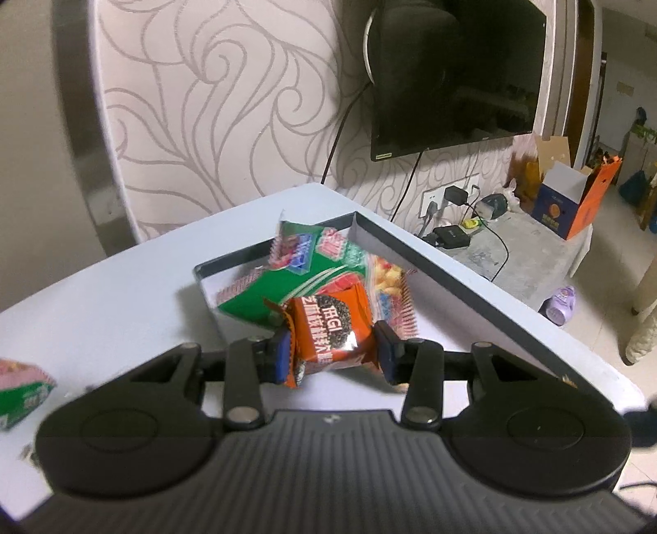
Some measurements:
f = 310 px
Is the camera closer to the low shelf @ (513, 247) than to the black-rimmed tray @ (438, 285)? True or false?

False.

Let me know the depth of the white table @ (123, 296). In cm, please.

About 26.0 cm.

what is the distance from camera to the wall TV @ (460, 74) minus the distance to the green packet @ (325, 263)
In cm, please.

About 41.8 cm.

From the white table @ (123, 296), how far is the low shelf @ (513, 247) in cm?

About 110.2 cm.

